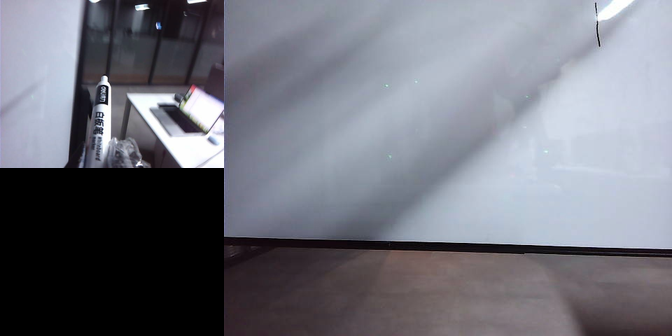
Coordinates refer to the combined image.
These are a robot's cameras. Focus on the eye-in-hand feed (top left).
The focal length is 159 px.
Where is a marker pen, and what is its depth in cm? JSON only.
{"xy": [99, 122], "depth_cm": 10.3}
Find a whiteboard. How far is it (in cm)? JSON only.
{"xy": [39, 80], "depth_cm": 32.9}
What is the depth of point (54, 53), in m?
0.319
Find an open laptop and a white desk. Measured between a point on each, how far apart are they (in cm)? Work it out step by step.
Open laptop: pixel (189, 112), depth ≈ 114.6 cm
White desk: pixel (150, 112), depth ≈ 115.4 cm
Gap across the image ≈ 27.3 cm
Depth gap = 115.4 - 114.6 = 0.8 cm
Distance = √(gap across the image² + depth gap²) = √(27.3² + 0.8²) = 27.3 cm
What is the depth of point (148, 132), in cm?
212.1
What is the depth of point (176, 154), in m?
0.796
